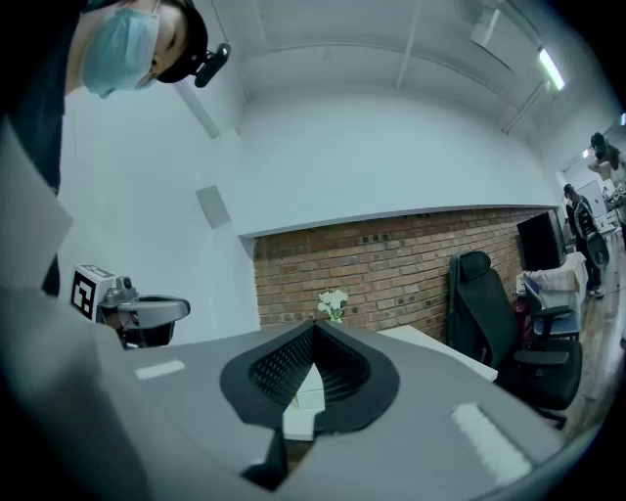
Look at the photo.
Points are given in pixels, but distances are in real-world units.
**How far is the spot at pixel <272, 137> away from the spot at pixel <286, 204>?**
Just about 25.1 inches.

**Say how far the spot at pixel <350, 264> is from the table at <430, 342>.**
About 22.7 inches.

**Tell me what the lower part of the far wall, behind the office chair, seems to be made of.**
It seems to be made of brick.

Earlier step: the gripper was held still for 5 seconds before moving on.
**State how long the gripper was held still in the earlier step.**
The gripper was held still for 5 seconds.

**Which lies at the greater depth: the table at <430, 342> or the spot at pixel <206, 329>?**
The more distant is the spot at pixel <206, 329>.

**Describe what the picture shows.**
A fisheye view from a gripper shows its dark ridged fingers in front, a masked person leaning in at the upper left, a black office chair and a monitor on the right, white flowers near a brick wall, and people in the background.

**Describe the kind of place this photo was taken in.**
It looks like an indoor office or lab space with high white walls and overhead lighting.

